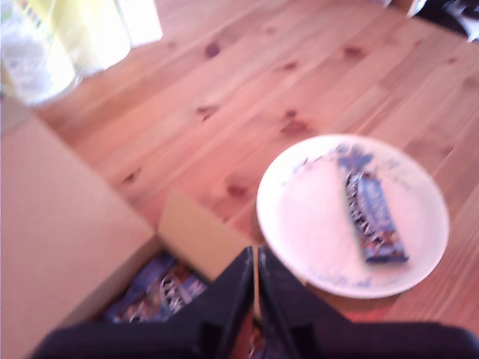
The plate — how wide is it in reality?
[a] 62.0 centimetres
[b] 19.3 centimetres
[c] 34.6 centimetres
[d] 10.7 centimetres
[b] 19.3 centimetres

What is the distance between the camera and the plate?
[a] 23.2 centimetres
[b] 38.5 centimetres
[b] 38.5 centimetres

What distance separates the carton box from the camera?
[a] 17.2 centimetres
[b] 27.0 centimetres
[b] 27.0 centimetres

